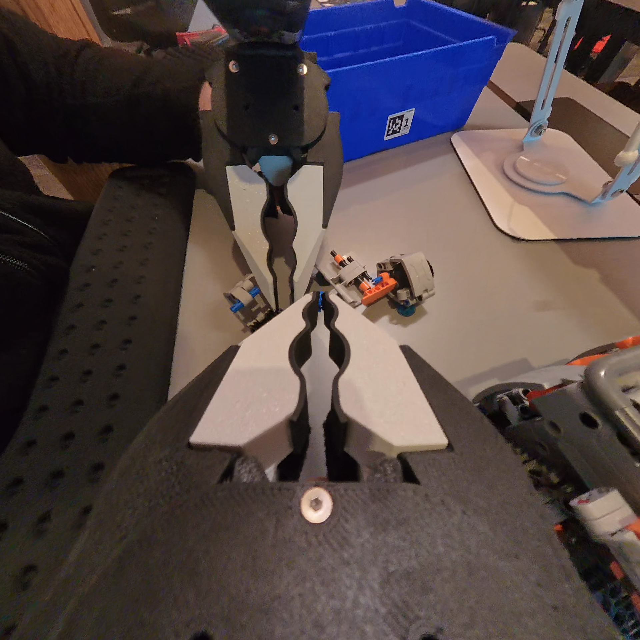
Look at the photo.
Question: Give the range difference of the spot at pixel (467, 143) relative to the spot at pixel (3, 271). Use a full sentence.
Answer: Compared with the spot at pixel (3, 271), the spot at pixel (467, 143) is farther from the lens by 19.4 centimetres.

Question: In terms of depth, which comes first from the camera: the spot at pixel (172, 27) or the spot at pixel (312, 276)? Use a full sentence.
Answer: Of the spot at pixel (312, 276) and the spot at pixel (172, 27), the one nearer the lens is the spot at pixel (312, 276).

Question: Estimate how far from the lens the spot at pixel (541, 176) is. Use a full sentence.
Answer: Measured from the camera, the spot at pixel (541, 176) is 32.1 centimetres away.

